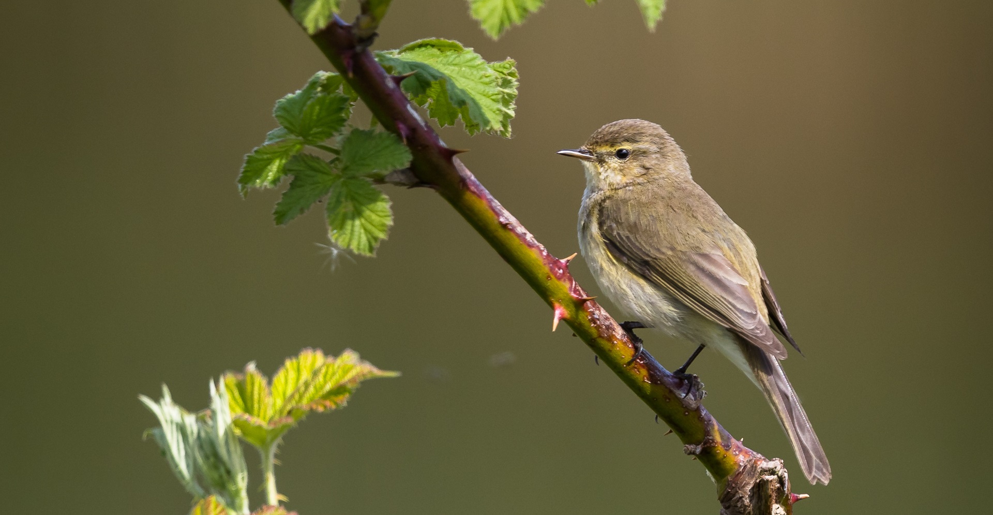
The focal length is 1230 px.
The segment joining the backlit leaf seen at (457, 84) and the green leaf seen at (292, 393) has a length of 4 inches.
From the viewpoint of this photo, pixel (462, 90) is 12 inches away.
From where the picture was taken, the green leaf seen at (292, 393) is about 13 inches away.
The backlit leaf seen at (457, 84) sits 12 inches from the camera.
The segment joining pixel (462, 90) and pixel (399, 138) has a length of 1 inch.
